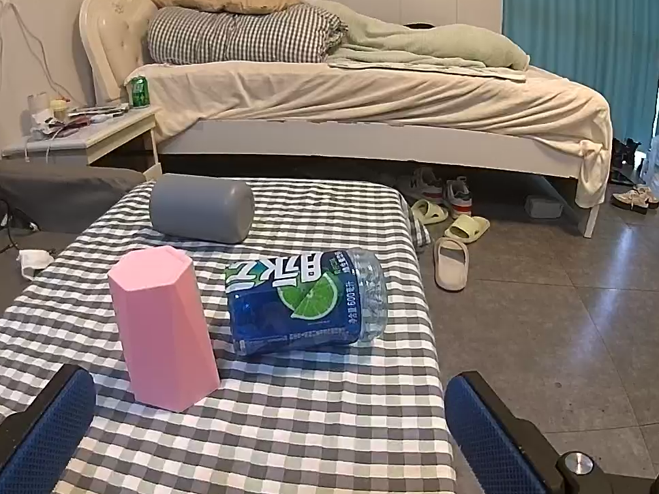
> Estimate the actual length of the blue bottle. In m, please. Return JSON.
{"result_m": 0.108}
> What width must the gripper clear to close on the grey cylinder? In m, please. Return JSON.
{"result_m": 0.069}
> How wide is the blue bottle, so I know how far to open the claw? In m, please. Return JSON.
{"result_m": 0.068}
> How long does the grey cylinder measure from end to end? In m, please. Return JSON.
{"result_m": 0.114}
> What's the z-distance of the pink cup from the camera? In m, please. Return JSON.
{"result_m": 0.230}
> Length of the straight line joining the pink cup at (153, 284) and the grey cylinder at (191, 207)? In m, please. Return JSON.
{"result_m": 0.220}
